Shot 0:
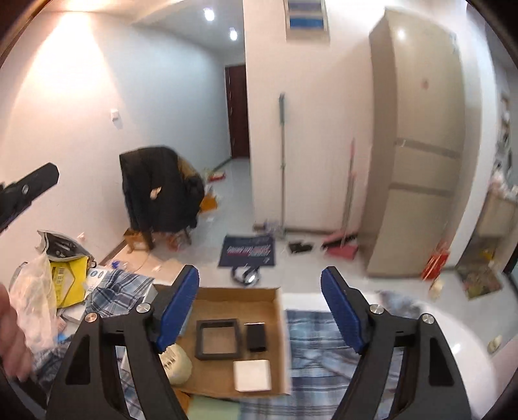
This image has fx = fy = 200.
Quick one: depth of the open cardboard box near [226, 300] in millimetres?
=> Roughly 332 millimetres
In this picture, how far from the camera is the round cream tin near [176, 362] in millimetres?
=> Roughly 193 millimetres
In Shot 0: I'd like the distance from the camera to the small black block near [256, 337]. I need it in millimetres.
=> Roughly 250 millimetres
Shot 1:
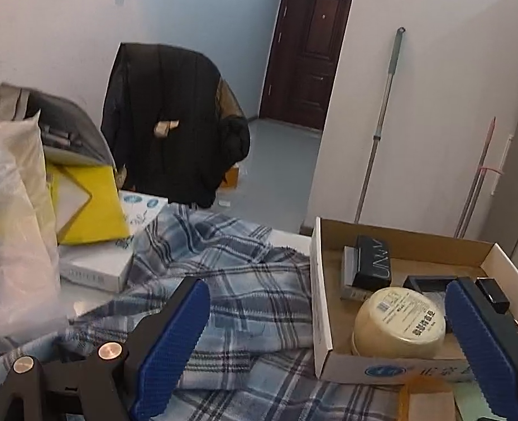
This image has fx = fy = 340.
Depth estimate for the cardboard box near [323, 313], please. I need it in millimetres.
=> Roughly 242 millimetres
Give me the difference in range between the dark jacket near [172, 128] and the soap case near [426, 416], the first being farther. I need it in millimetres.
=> Roughly 1137 millimetres
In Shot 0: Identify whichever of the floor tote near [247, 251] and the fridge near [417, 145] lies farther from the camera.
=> The floor tote
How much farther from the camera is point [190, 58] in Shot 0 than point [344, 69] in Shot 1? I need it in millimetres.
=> 730 millimetres
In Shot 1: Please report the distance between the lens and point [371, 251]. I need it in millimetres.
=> Roughly 321 millimetres
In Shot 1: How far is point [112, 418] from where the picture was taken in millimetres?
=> Roughly 58 millimetres
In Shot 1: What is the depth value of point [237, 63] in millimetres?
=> Roughly 3346 millimetres
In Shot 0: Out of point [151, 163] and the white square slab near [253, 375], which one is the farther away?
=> Point [151, 163]
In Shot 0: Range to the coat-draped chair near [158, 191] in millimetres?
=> Roughly 1252 millimetres
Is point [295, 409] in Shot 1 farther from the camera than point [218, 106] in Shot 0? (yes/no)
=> No
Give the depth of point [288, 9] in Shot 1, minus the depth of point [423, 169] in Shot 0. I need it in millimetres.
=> 3013 millimetres
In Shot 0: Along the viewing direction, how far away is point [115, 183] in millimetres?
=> Roughly 1521 millimetres
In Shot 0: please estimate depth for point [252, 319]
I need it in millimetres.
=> Roughly 304 millimetres
